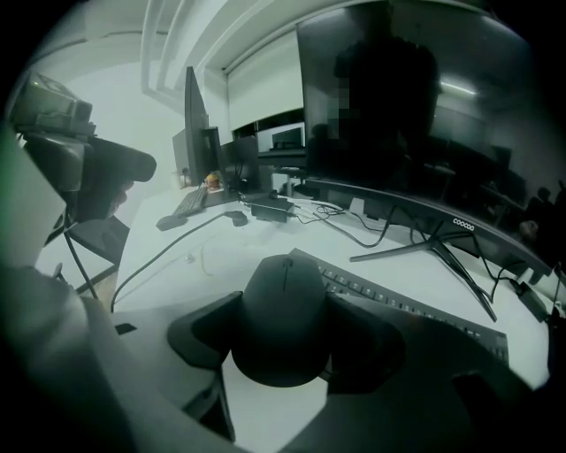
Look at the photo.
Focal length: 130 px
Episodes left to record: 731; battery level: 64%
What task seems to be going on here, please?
Picking up or placing a computer mouse

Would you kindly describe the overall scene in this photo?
A wide-angle view shows a white office desk with a large dark curved monitor, a keyboard and tangled black cables. A dark computer mouse is in the foreground between two gripper fingers. More screens and another keyboard can be seen further back along the desk.

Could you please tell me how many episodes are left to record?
There are 731 episodes left to record.

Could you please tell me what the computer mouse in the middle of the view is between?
The two dark gripper fingers

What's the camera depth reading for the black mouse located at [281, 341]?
69 millimeters

